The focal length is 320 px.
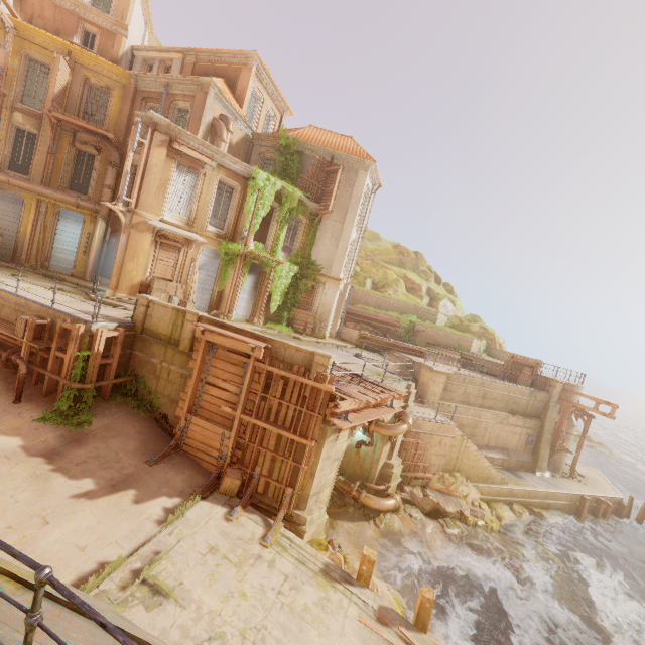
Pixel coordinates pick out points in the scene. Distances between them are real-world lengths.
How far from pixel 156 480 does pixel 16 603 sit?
8.37m

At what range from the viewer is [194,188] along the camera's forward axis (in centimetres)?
1755

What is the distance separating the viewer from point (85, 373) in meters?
10.9

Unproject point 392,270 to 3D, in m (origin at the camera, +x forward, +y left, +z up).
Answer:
(38.22, -8.30, 6.15)

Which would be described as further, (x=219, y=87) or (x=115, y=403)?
(x=219, y=87)

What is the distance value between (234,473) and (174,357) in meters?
4.77

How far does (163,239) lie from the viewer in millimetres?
16781

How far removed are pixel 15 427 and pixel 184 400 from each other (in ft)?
15.4

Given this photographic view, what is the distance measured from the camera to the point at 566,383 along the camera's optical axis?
80.6 feet

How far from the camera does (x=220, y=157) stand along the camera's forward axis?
17.6 m

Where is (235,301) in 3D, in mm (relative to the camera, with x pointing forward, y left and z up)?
(20094, 5432, 1287)

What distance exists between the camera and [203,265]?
18.8 metres

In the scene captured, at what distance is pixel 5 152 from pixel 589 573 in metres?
39.6

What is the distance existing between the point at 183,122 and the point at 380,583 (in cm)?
2471

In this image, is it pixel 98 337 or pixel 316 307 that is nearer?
pixel 98 337

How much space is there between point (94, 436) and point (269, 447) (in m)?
5.65

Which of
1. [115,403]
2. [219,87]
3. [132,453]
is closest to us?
[132,453]

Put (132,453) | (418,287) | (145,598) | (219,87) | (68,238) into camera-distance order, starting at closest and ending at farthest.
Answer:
(145,598) < (132,453) < (219,87) < (68,238) < (418,287)

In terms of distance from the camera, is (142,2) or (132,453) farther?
(142,2)

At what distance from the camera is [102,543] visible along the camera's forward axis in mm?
7484

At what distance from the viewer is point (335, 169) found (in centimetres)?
2225

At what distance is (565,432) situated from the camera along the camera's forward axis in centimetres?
2444

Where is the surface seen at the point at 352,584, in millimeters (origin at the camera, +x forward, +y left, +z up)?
(9273, -855, -7520)
